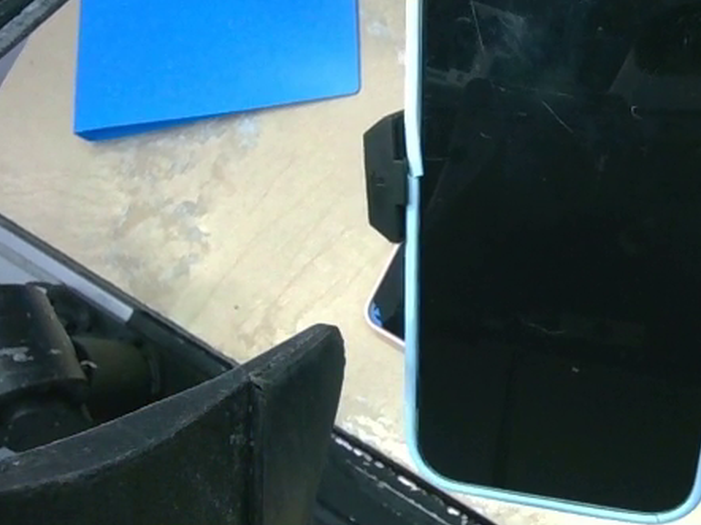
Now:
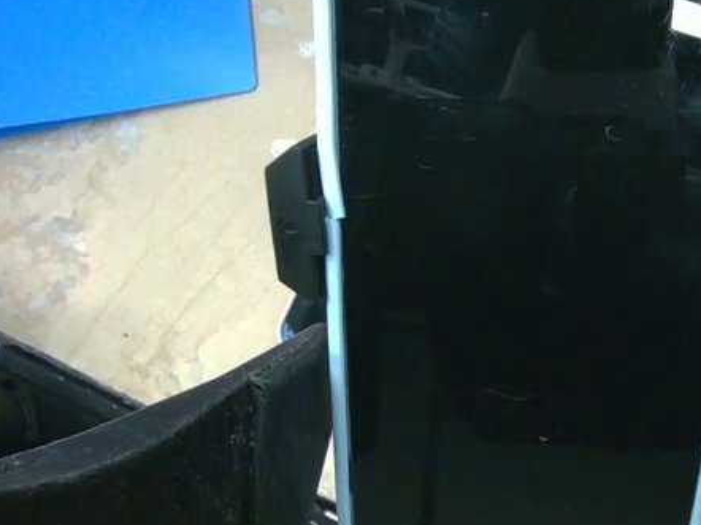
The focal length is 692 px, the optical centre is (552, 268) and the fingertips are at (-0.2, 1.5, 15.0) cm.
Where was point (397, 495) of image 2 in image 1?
[472, 425]
